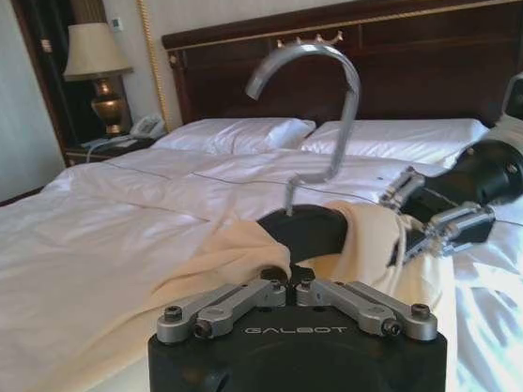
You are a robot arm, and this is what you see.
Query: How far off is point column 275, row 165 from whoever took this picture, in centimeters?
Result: 126.0 cm
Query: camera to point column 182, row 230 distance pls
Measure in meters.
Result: 1.041 m
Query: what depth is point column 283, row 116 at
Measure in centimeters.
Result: 204.7 cm
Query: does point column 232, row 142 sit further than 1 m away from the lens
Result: Yes
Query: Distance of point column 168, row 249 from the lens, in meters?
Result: 0.953 m
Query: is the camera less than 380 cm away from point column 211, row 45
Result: Yes
